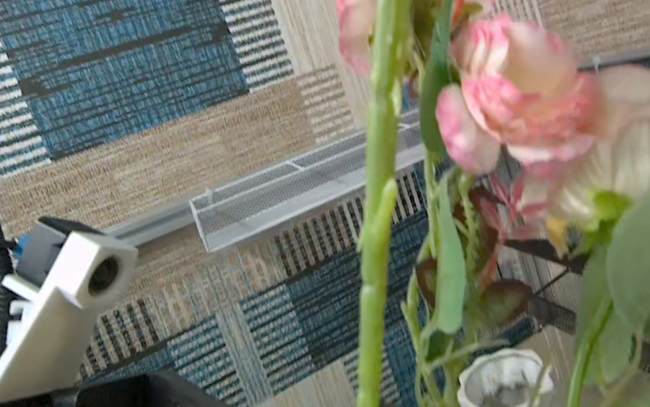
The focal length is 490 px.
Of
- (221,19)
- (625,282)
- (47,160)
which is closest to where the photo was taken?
(625,282)

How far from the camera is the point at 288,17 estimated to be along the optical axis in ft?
2.29

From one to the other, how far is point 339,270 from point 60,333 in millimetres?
514

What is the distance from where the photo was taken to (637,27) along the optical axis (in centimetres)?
51.8

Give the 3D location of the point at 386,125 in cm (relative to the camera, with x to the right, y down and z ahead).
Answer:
(1.0, -1.2, 7.8)

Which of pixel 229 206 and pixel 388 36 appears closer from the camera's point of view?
pixel 388 36

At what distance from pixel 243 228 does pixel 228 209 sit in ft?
0.13

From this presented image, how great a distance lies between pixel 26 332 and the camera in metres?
0.26

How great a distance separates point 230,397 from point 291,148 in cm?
33.9

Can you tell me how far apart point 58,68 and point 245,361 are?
43.5 centimetres

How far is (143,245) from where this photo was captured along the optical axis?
672 mm

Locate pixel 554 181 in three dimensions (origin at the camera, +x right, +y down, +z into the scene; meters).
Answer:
(0.088, -0.008, 0.183)

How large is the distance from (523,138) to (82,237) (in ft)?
0.71

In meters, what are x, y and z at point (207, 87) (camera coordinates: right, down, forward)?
(-0.156, -0.149, 0.675)

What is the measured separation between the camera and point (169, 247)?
0.68 metres

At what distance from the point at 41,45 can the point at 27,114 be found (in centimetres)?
7.9

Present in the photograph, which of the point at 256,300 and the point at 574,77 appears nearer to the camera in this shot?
the point at 574,77

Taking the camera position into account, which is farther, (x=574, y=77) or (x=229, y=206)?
(x=229, y=206)

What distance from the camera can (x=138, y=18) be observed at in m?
0.64

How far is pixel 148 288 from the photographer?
68.2 centimetres

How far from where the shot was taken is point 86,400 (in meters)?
0.27

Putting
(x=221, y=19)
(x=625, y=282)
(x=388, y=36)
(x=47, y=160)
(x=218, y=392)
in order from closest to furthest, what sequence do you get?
(x=388, y=36) → (x=625, y=282) → (x=47, y=160) → (x=221, y=19) → (x=218, y=392)

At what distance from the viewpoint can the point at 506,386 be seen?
383 millimetres
